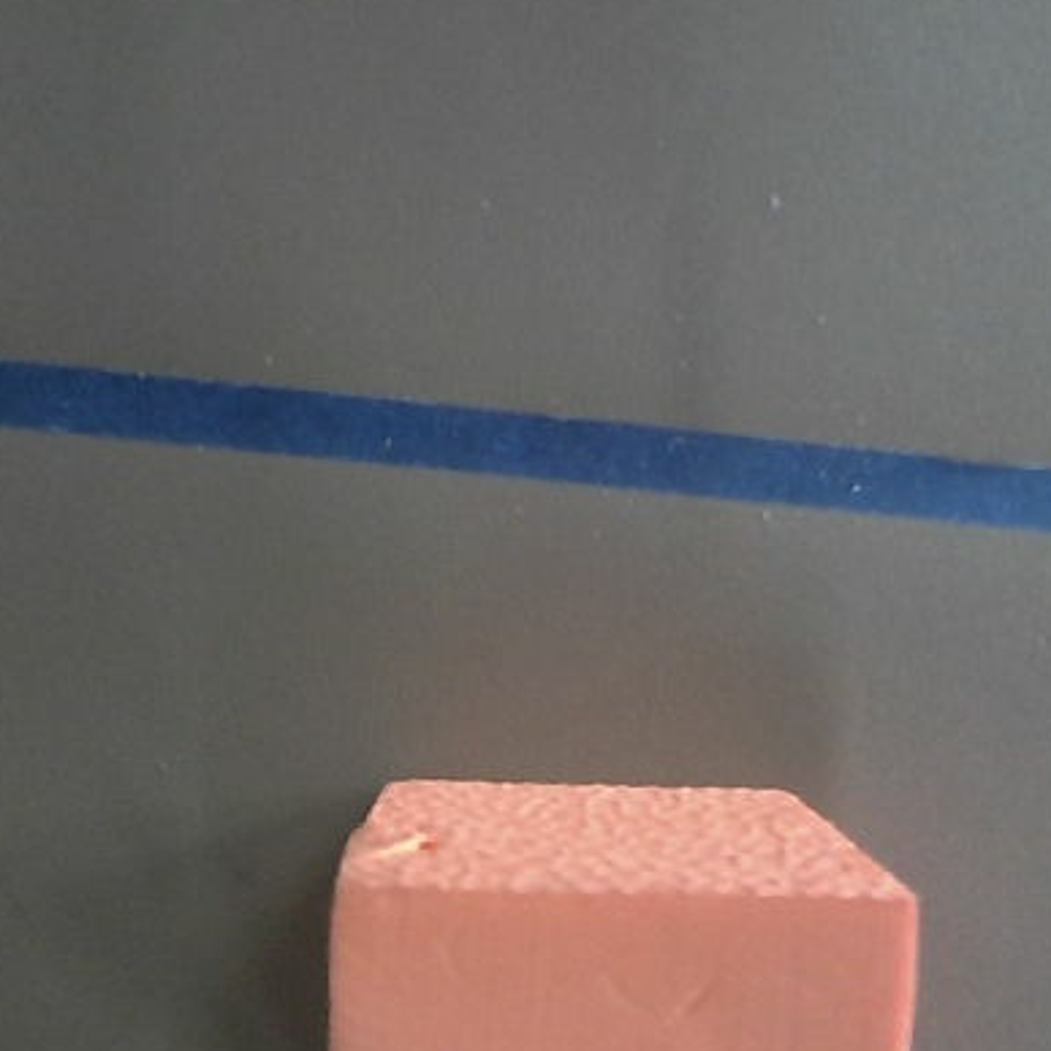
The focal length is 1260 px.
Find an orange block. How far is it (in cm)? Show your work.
Position in the image: (596, 979)
Endpoints: (332, 979), (913, 979)
Size in pixels = 913 − 332 = 581 px
True size ≈ 5.8 cm
Distance from the camera = focal length × true size / size in pixels = 1260 × 5.8 / 581 = 12.6 cm
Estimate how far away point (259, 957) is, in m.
0.18
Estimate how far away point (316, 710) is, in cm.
18.4
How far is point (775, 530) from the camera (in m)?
0.19
